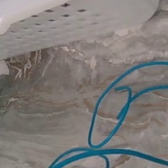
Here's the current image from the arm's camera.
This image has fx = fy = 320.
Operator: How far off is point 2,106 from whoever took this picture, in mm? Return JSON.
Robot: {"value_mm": 280}
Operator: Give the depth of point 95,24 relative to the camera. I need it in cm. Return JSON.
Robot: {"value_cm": 19.3}
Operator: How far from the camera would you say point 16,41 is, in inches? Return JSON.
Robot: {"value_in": 8.5}
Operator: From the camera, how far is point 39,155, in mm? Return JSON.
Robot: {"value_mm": 239}
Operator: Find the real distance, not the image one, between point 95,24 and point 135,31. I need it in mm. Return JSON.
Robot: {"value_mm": 36}
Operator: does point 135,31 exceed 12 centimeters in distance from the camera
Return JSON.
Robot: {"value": true}
